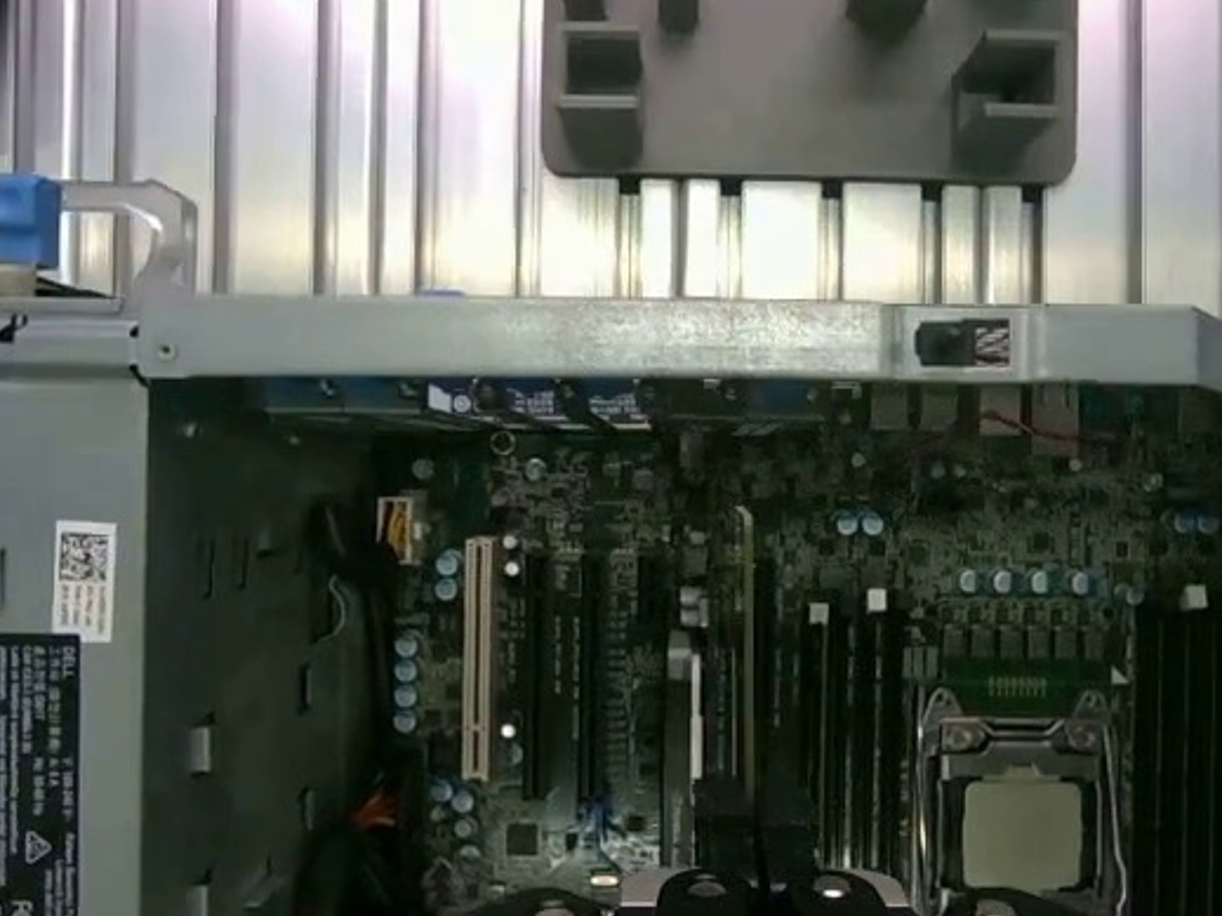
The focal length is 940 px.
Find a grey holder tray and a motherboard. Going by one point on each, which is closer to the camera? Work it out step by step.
Grey holder tray: at (738, 31), depth: about 36.0 cm
Motherboard: at (874, 606), depth: about 32.5 cm
Comparison: 32.5 < 36.0
Answer: motherboard
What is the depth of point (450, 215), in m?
0.365
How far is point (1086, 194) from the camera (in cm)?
36.6
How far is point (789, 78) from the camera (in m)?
0.360
